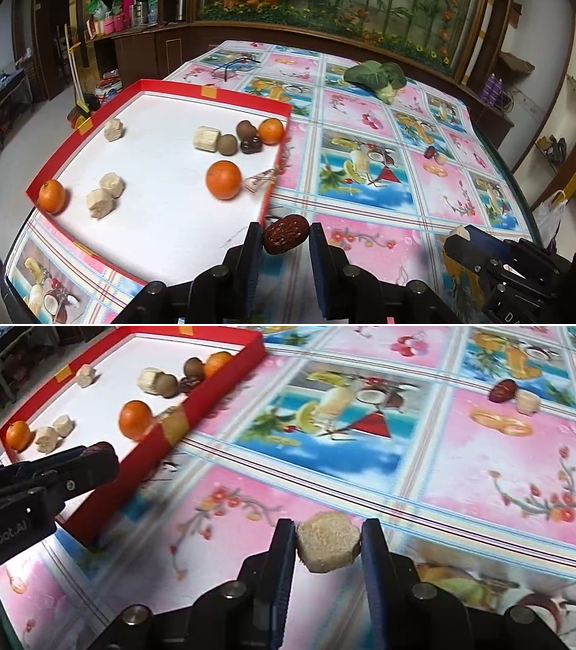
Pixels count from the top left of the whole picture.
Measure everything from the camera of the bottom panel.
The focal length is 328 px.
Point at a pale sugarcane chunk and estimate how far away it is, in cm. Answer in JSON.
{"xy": [328, 541], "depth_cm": 11.2}
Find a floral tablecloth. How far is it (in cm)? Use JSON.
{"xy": [489, 470], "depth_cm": 19.9}
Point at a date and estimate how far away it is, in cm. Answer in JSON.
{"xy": [502, 391], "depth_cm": 23.8}
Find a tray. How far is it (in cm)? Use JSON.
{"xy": [202, 401], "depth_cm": 26.1}
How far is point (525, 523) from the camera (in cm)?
16.8
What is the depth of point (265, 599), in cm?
7.1
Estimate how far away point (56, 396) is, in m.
0.318
